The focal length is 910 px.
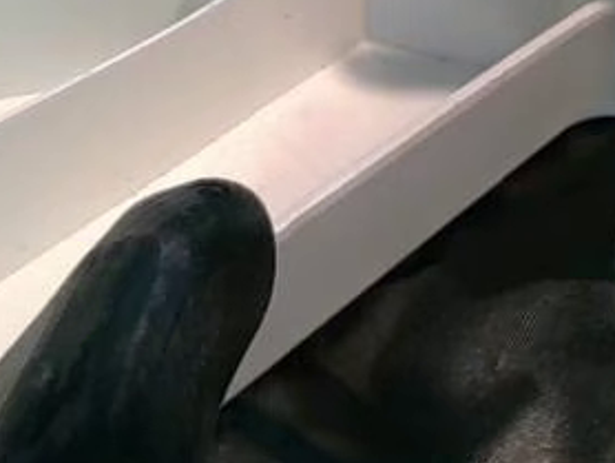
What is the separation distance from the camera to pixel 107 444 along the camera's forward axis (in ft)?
0.217

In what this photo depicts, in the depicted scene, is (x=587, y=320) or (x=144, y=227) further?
(x=587, y=320)

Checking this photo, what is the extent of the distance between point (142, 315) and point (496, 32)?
13.1 centimetres

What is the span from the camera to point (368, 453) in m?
0.154

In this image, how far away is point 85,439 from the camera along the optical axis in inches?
2.55

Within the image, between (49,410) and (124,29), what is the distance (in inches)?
5.38

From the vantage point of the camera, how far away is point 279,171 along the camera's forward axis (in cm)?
18.3

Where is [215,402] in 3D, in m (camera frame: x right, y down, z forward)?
(-0.009, 0.016, 0.089)

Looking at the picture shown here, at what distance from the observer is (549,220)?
17.3 centimetres

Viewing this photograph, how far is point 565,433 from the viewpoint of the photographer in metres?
0.151

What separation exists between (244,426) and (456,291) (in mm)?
44

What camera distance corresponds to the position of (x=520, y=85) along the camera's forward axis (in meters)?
0.156

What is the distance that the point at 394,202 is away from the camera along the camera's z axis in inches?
5.94

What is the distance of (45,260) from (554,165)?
102mm

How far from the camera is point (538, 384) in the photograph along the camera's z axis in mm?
155

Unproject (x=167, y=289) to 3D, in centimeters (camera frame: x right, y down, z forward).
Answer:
(-1.2, 0.5, 7.7)

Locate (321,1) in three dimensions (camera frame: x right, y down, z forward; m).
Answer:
(0.003, -0.048, 0.185)

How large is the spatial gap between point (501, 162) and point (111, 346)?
0.117 meters

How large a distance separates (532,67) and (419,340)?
0.171 feet

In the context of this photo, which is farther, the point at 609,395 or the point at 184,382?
the point at 609,395
